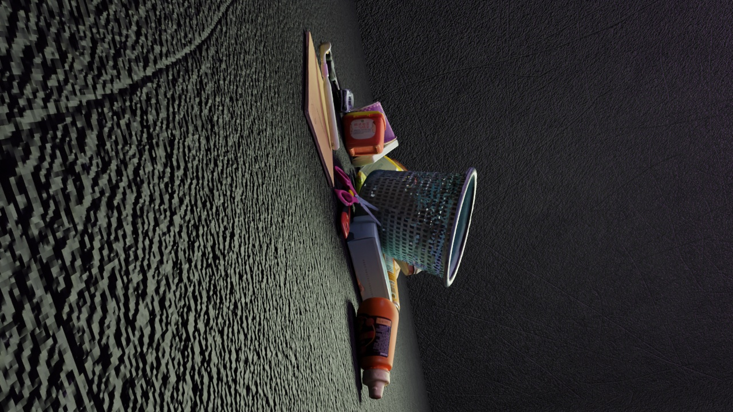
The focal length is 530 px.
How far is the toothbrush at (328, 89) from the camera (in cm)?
84.5
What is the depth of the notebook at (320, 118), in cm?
80.6
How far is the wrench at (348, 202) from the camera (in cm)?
91.9
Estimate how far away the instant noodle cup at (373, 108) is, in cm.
126.0
